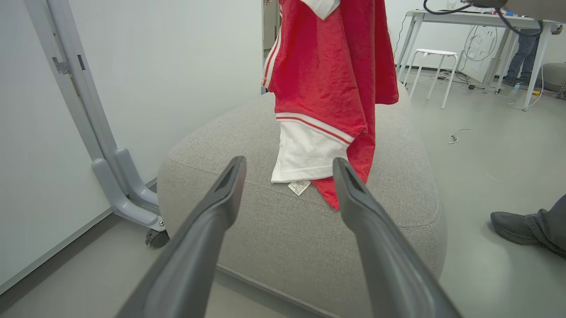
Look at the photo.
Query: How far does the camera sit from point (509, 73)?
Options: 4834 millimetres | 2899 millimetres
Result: 2899 millimetres
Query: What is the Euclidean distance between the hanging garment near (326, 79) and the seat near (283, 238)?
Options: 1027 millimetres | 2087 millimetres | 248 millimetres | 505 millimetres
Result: 248 millimetres
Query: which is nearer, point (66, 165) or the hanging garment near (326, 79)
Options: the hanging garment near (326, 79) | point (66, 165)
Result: the hanging garment near (326, 79)
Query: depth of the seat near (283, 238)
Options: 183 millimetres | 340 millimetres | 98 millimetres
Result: 340 millimetres
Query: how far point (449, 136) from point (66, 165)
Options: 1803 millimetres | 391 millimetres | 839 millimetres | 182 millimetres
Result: 1803 millimetres
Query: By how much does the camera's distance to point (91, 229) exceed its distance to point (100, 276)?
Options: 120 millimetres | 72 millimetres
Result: 120 millimetres
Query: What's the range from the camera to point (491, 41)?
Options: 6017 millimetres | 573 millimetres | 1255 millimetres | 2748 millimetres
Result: 2748 millimetres
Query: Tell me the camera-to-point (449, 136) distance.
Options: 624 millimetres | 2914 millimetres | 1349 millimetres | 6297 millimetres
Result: 1349 millimetres
